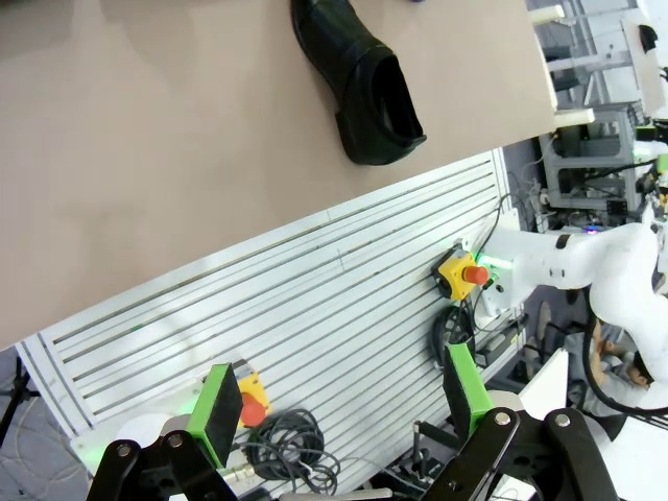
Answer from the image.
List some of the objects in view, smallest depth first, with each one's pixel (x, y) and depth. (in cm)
- black leather shoe: [378, 123], 38.6 cm
- black cable coil: [289, 446], 60.6 cm
- black cable coil: [453, 325], 80.5 cm
- gray metal cart: [609, 142], 190.4 cm

